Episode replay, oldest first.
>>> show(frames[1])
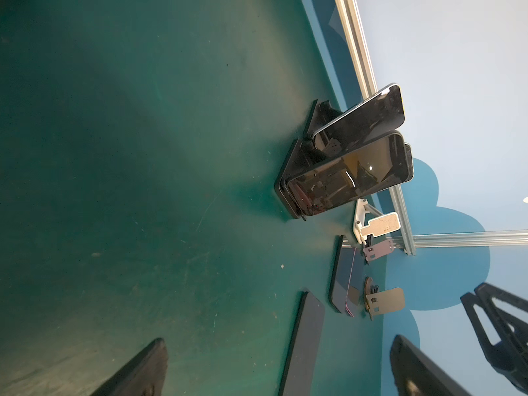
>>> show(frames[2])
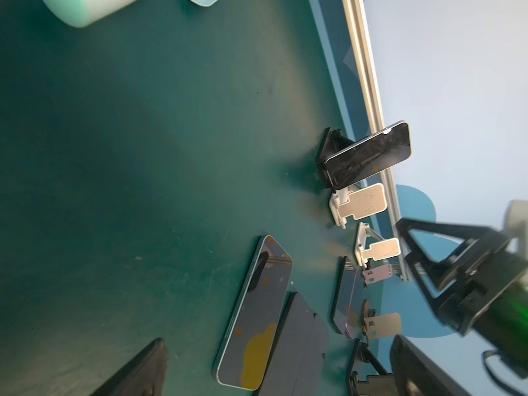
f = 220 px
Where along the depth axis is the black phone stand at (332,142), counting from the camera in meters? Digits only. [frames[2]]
0.442

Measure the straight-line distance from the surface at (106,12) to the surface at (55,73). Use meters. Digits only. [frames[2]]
0.042

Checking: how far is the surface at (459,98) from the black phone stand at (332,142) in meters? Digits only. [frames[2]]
0.310

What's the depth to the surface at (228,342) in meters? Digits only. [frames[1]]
0.212

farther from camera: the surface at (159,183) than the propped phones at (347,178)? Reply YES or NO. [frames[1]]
NO

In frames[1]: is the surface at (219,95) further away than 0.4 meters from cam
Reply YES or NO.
NO

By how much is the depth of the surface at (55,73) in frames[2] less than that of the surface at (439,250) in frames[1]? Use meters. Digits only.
0.656

